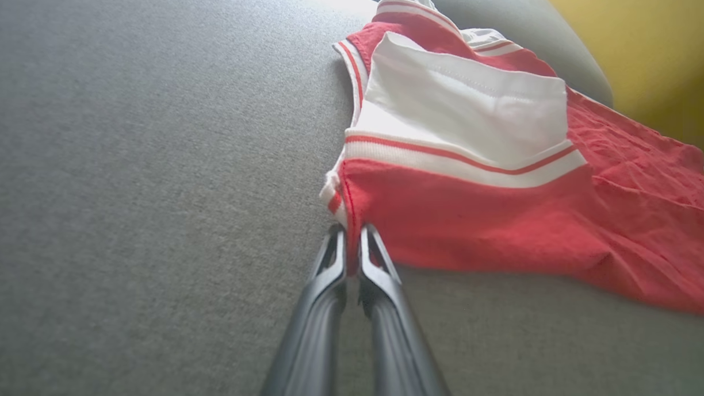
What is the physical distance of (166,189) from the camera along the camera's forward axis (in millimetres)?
111

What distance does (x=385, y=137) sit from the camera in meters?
0.12

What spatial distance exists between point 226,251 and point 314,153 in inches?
2.49

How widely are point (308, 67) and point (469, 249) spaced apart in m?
0.14

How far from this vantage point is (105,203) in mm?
102

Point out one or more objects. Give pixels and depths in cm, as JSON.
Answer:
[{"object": "yellow wall", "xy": [644, 46], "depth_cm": 57.6}]

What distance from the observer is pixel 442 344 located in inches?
4.39

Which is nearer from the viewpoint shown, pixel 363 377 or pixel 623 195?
pixel 363 377

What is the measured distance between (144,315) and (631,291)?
23.4cm

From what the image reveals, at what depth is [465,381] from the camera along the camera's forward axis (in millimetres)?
107

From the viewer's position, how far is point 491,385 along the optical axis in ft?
0.36

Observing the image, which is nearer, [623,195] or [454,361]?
[454,361]

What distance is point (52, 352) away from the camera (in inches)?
3.05

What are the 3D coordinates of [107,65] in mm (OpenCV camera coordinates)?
(-124, -68, 140)

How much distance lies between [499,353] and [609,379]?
6.5 cm

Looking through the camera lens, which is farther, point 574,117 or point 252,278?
point 574,117

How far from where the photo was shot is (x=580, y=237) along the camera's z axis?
0.475ft

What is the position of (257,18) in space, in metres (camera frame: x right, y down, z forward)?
(-0.066, -0.128, 0.201)
